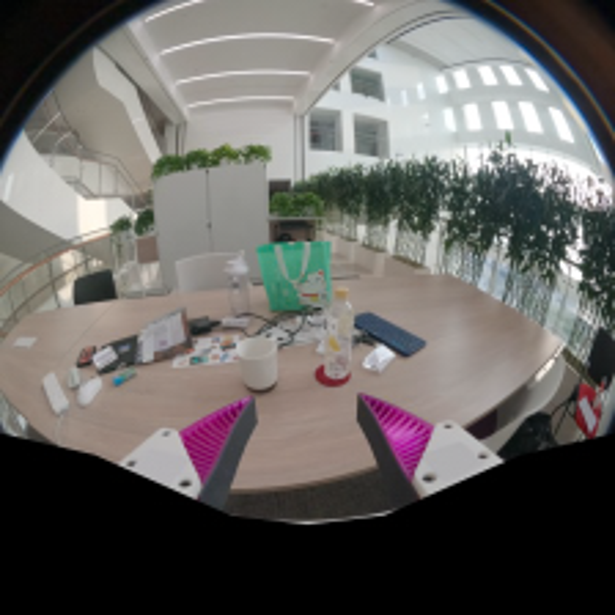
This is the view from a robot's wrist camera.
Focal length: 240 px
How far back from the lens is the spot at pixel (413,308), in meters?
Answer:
0.932
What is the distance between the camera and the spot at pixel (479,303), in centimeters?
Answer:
97.5
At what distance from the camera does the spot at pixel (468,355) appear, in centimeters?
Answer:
61.4
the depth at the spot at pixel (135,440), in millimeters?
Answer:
343
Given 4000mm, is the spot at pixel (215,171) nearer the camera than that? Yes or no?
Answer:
Yes.
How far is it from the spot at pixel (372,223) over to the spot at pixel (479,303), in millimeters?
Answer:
3154
